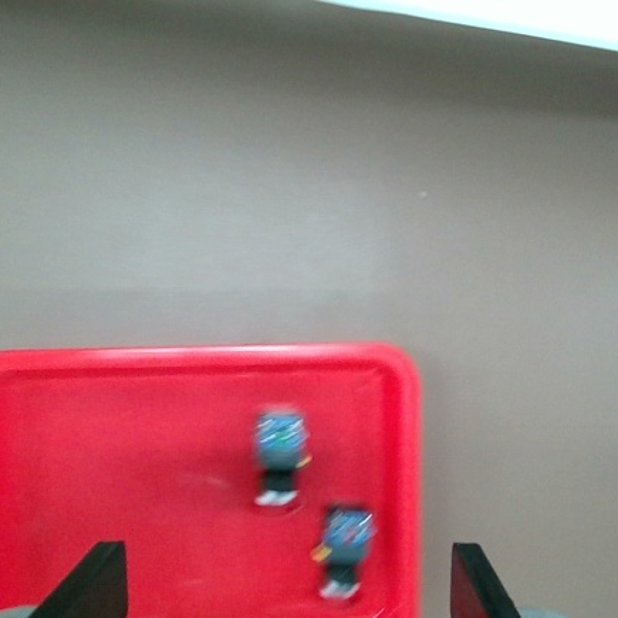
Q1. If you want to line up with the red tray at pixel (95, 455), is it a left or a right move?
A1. left

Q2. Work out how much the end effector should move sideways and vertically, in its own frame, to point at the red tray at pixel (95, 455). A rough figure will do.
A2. left: 0.16 meters, then down: 0.04 meters

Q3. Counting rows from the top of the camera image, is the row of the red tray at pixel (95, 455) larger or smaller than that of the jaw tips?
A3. smaller

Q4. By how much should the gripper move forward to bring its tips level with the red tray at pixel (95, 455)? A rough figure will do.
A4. 0.25 meters

